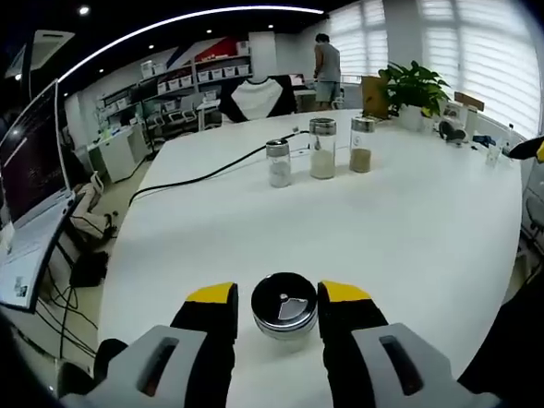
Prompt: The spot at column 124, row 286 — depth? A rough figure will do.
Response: 8 inches

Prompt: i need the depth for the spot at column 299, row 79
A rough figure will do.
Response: 112 inches

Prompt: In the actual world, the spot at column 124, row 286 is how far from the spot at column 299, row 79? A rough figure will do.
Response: 139 inches

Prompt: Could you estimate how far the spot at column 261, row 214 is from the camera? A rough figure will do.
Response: 13 inches

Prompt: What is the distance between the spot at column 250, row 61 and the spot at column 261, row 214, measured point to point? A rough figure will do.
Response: 199 inches

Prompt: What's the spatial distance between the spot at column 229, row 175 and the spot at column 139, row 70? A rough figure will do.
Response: 210 inches

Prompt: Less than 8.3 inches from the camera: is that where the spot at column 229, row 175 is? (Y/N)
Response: N

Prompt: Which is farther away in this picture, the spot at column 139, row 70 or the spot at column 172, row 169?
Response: the spot at column 139, row 70

